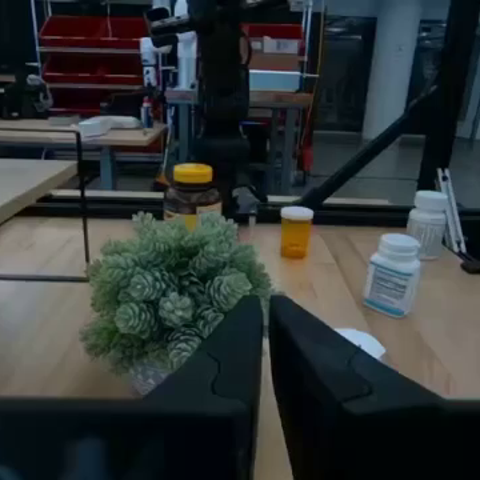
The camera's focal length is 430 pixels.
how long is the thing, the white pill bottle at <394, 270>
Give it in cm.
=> 9.0
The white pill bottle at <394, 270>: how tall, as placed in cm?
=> 8.4
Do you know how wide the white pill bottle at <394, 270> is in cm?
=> 5.2
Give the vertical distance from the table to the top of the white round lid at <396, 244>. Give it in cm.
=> 8.5
